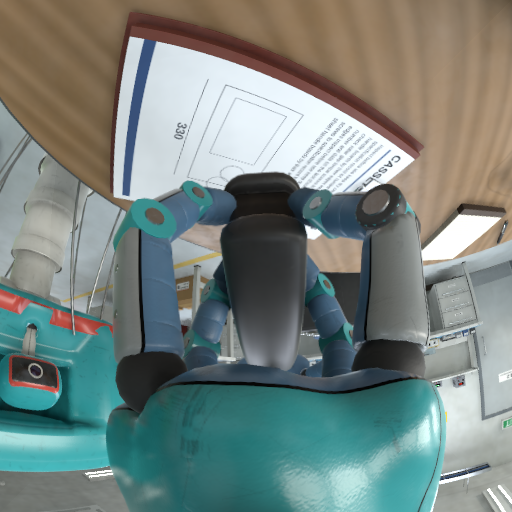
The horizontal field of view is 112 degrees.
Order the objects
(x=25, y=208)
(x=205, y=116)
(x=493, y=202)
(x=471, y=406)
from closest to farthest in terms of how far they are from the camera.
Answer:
1. (x=205, y=116)
2. (x=493, y=202)
3. (x=25, y=208)
4. (x=471, y=406)

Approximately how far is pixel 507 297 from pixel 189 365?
4.37 m

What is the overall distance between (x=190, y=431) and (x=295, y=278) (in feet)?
0.27

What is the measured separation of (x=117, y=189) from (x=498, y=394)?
14.240 feet

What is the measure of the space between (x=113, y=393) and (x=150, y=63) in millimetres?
495

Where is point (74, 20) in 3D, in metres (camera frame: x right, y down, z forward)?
(-0.137, -0.178, 0.105)

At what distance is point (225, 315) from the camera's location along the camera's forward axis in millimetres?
124

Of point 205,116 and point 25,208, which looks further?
point 25,208

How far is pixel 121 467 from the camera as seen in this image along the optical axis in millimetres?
37

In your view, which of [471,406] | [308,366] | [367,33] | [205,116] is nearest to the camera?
[367,33]

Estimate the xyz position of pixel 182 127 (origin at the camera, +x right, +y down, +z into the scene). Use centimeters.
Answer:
(-6.6, -11.5, 20.9)

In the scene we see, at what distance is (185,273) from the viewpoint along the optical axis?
7.988 feet

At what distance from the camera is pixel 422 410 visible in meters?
0.03

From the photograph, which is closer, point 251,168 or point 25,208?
point 251,168

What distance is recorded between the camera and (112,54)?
143mm

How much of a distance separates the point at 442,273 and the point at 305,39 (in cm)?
361.8

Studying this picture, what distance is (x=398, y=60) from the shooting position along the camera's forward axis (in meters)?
0.15

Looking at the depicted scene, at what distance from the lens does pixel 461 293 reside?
2.41m

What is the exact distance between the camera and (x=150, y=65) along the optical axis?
0.491ft

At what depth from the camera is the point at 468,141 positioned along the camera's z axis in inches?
8.70

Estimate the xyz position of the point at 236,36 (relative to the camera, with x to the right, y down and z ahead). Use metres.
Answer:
(-0.014, -0.163, 0.147)

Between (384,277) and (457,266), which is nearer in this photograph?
(384,277)

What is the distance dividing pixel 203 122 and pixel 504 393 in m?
4.34
